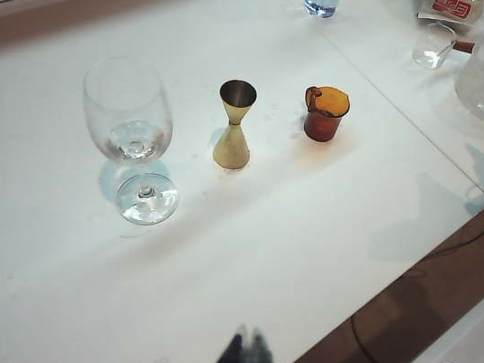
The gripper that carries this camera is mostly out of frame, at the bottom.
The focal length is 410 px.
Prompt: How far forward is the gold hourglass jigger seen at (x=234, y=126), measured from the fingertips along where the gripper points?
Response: Approx. 42.9 cm.

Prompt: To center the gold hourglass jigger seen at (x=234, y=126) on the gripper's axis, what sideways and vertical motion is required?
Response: 6.2 cm left / 10.7 cm down.

